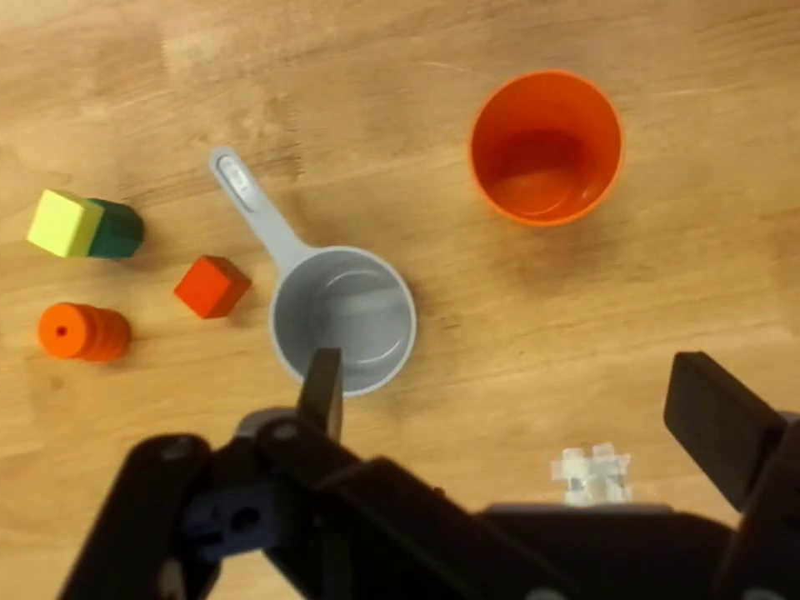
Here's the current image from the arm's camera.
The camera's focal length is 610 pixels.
**the ribbed orange cylinder, width
(A) 7.7 centimetres
(B) 16.1 centimetres
(C) 3.7 centimetres
(D) 1.8 centimetres**
(C) 3.7 centimetres

**Range to the round grey cup?
(A) 23.0 centimetres
(B) 40.5 centimetres**
(B) 40.5 centimetres

